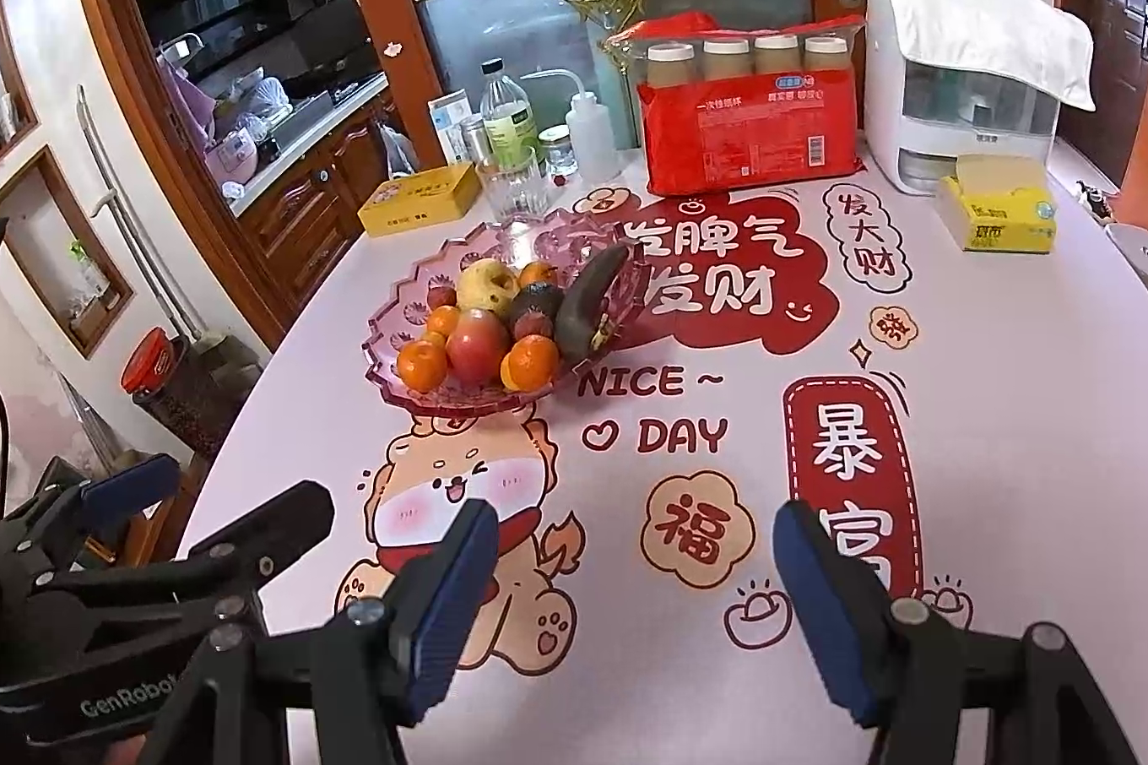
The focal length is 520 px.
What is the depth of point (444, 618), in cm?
7.6
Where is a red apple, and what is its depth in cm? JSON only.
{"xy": [476, 349], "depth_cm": 42.8}
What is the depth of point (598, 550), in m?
0.35
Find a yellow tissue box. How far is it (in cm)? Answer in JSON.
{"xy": [997, 203], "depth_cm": 46.2}
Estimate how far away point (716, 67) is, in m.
0.52
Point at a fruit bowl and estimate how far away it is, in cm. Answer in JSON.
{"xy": [560, 238], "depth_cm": 53.2}
